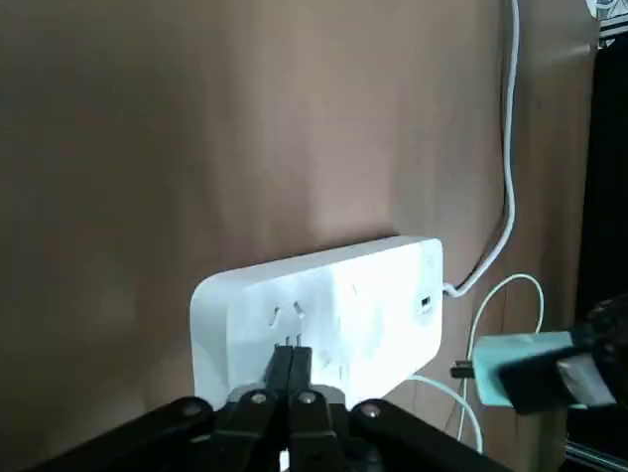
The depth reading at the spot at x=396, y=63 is 10.4 inches.
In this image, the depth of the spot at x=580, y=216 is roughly 39.5 inches.
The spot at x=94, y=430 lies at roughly 5.2 inches from the camera.
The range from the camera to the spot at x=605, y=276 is 38.9 inches.
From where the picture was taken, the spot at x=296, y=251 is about 7.9 inches away.
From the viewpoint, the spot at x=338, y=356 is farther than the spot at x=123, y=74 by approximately 2.3 inches.
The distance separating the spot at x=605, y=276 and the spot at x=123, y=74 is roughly 47.2 inches.
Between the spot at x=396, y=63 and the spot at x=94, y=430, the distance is 10.4 inches.
